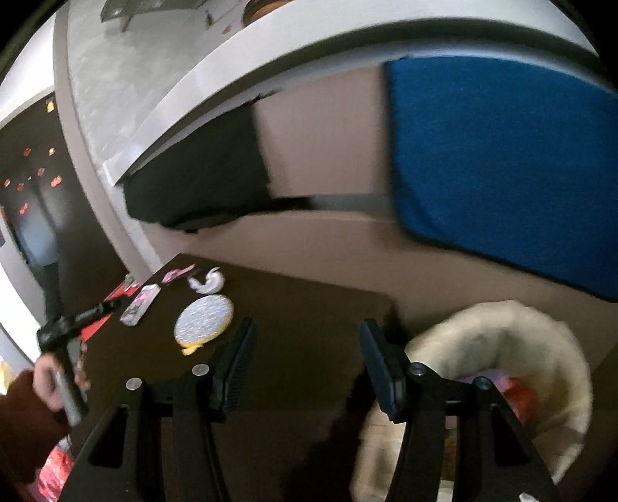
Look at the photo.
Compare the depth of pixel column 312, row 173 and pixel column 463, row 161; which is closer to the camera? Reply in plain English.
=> Pixel column 463, row 161, it seems.
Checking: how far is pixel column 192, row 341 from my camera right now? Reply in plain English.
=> I'd say 0.309 m.
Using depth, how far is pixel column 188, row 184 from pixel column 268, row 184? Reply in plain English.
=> Close to 0.180 m.
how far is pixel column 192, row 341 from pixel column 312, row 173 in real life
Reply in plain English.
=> About 0.284 m.
